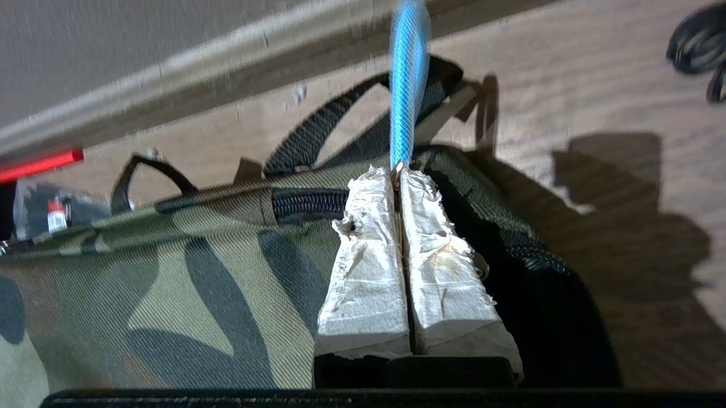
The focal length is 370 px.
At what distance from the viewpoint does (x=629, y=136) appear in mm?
239

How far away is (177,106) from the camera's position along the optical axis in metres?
0.381

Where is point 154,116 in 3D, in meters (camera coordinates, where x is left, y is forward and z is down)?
(0.233, 0.403, -0.099)

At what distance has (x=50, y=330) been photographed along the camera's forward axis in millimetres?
183

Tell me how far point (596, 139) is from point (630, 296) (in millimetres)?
109

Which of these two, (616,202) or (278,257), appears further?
(616,202)

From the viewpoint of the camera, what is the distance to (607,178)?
0.246m

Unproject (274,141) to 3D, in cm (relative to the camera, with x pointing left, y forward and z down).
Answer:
(8.9, 36.0, -6.2)

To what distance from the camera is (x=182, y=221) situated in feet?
0.527

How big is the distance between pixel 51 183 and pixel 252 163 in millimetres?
369

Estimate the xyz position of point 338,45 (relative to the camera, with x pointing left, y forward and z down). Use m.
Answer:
(0.020, 0.290, -0.127)

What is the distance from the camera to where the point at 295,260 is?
0.476 feet

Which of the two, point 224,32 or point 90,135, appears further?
point 90,135

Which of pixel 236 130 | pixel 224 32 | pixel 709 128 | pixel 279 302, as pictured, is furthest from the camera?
pixel 236 130

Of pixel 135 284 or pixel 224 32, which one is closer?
pixel 135 284

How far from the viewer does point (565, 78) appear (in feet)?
0.828

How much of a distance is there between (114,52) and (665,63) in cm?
39.1

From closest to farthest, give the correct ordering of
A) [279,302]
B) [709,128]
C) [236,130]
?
[279,302], [709,128], [236,130]

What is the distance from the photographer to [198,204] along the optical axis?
6.16 inches

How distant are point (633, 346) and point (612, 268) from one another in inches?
2.07

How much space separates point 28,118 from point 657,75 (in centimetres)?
57.8

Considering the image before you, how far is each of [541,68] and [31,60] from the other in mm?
383

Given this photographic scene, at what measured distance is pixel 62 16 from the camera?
0.230m
